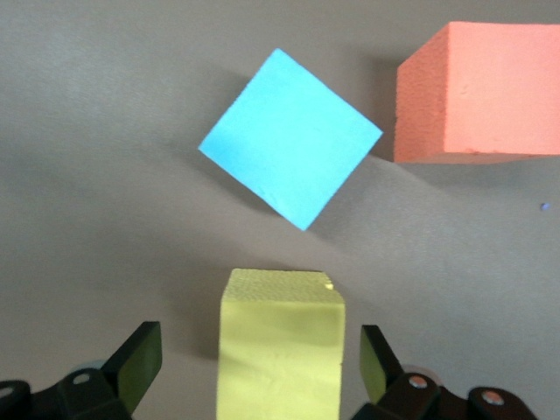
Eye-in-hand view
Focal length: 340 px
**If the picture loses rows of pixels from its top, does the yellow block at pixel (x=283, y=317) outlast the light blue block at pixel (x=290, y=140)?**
yes

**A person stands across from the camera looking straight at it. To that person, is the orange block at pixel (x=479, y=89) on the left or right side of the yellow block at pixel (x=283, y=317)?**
left

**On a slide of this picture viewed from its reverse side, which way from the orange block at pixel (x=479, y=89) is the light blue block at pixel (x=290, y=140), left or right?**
right

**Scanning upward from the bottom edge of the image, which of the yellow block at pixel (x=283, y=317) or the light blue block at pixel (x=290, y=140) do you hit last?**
the light blue block

